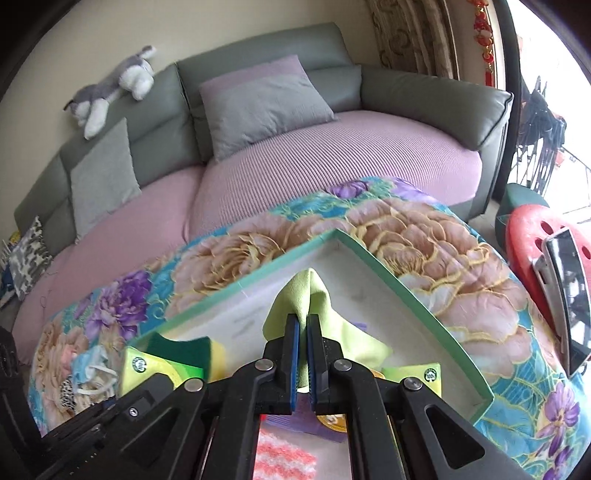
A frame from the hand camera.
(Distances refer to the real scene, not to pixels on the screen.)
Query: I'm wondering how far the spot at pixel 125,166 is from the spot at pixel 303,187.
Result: Roughly 74.2 cm.
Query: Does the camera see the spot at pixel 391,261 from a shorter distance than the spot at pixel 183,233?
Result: Yes.
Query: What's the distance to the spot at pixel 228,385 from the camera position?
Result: 6.8 cm.
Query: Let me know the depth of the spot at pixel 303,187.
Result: It's roughly 40.9 cm from the lens.
